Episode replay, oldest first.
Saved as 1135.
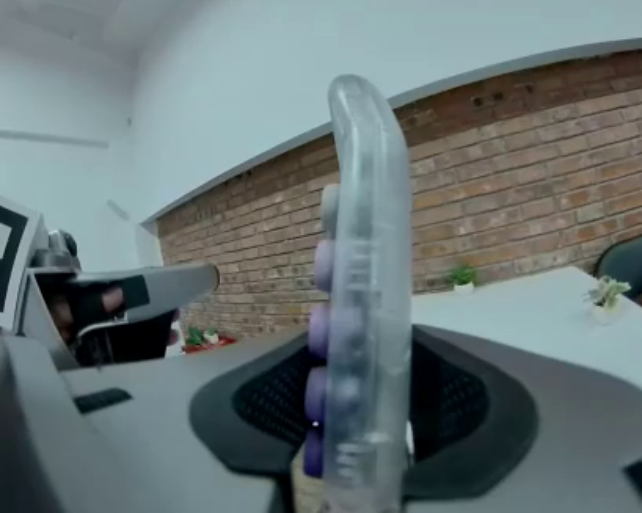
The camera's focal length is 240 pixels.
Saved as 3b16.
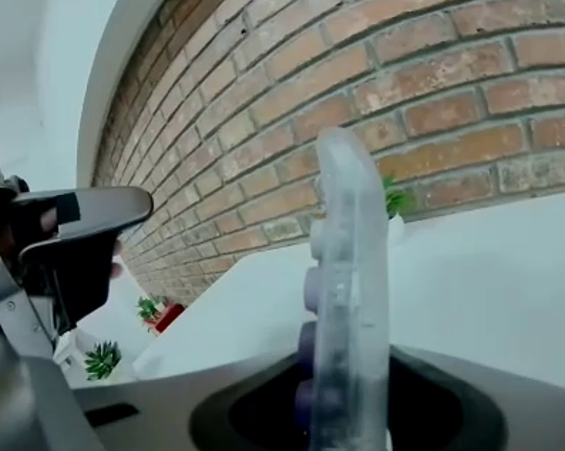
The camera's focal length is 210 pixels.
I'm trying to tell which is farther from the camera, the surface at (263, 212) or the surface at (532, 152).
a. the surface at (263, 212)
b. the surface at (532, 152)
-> a
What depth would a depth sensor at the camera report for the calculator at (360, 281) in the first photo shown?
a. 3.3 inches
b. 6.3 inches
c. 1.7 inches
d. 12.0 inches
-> a
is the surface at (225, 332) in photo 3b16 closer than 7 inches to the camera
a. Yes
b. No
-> b
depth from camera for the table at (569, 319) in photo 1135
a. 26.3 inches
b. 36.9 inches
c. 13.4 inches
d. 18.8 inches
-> c
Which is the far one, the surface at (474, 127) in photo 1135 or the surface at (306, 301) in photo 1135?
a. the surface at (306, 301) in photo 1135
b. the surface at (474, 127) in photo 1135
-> a
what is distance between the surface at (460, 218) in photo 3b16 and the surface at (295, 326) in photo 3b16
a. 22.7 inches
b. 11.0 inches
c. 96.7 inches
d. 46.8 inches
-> b
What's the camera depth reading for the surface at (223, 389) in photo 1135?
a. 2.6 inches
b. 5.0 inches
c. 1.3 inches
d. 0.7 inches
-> a
